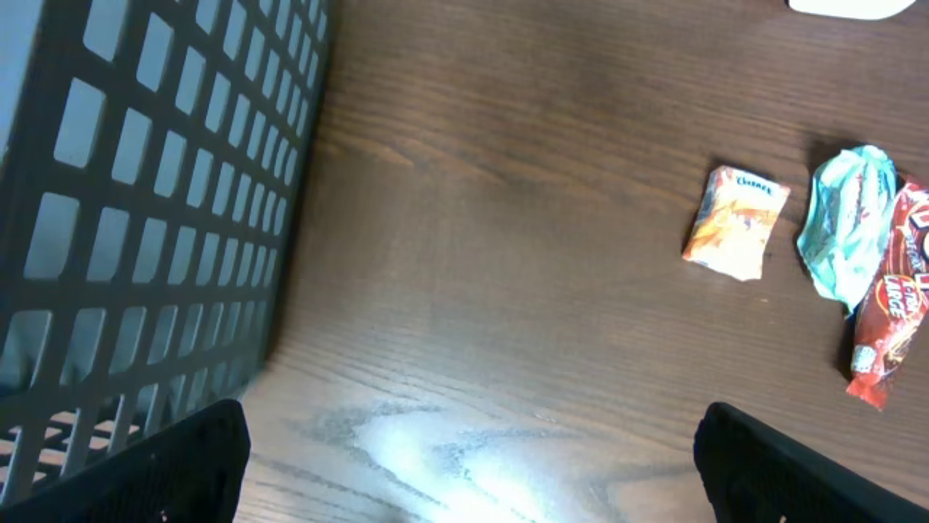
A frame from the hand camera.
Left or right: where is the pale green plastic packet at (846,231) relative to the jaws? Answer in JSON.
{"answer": "right"}
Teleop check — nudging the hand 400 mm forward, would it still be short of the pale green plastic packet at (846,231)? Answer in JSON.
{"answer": false}
